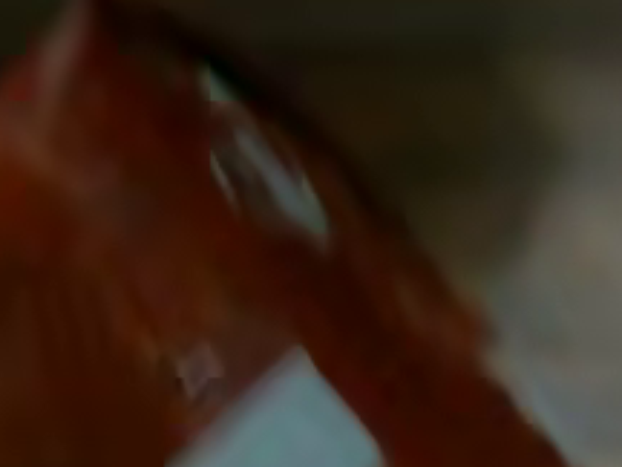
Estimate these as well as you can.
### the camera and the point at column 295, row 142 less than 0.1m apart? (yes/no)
Yes.

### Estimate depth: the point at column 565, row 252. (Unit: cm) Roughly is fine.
Its depth is about 8cm.

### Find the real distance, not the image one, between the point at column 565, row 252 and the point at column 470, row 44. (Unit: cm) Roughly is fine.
I'd say 2cm.

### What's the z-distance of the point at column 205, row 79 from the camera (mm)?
Roughly 69mm.

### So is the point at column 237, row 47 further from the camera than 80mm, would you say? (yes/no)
No.

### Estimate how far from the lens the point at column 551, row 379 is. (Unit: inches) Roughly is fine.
It's 3in away.

